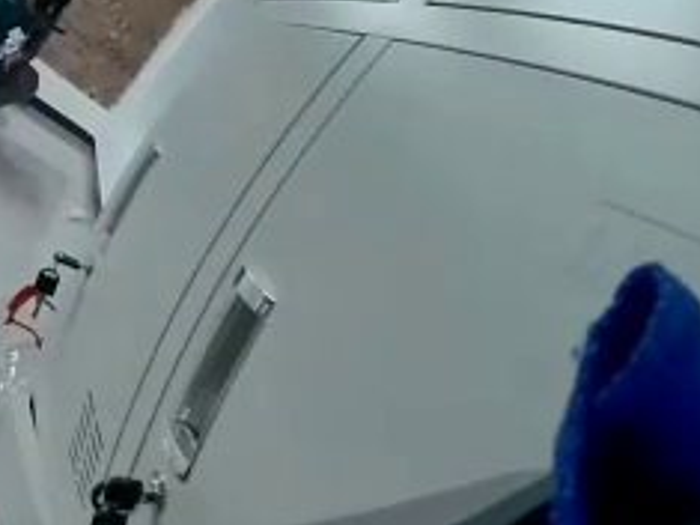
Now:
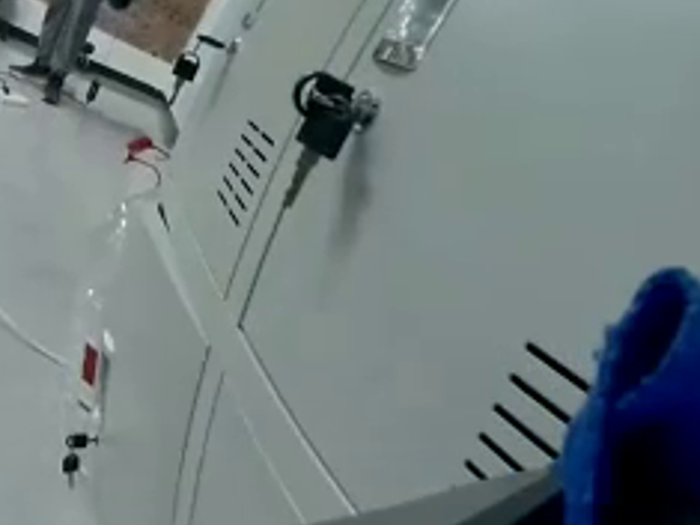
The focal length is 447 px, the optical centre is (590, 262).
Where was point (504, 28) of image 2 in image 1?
[242, 504]
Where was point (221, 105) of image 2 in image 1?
[75, 339]
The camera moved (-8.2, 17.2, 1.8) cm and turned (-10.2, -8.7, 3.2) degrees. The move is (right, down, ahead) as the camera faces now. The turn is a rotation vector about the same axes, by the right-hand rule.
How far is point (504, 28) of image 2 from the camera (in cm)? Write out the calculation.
Match in image 1: (242, 504)
Lens distortion: too large to triangulate
Estimated depth ≈ 16.4 cm
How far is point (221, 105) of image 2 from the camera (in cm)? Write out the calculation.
Match in image 1: (75, 339)
Lens distortion: too large to triangulate
Estimated depth ≈ 30.9 cm
